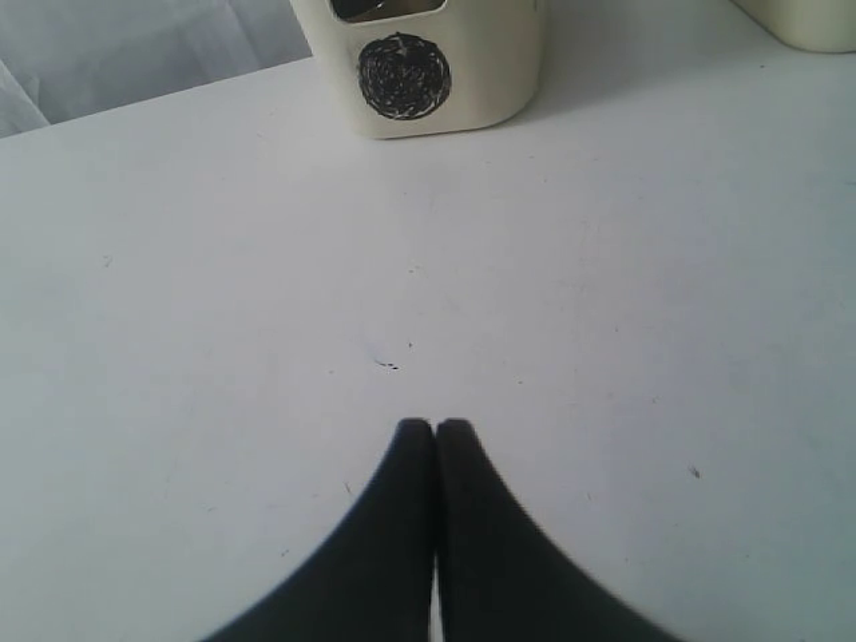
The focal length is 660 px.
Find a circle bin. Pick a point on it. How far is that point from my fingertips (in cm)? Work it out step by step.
Where the fingertips would meet: at (434, 466), depth ≈ 12.0 cm
Circle bin: at (428, 66), depth ≈ 44.9 cm
Ahead = object depth - fingertip depth = 44.9 - 12.0 = 32.9 cm
Right of the fingertips ≈ 0.0 cm
Down from the fingertips ≈ -18.5 cm
Distance = √(ahead² + right² + down²) = √(32.9² + 0.0² + (-18.5)²) = 37.7 cm
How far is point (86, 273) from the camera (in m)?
0.465
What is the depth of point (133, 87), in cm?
76.2
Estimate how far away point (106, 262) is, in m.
0.470
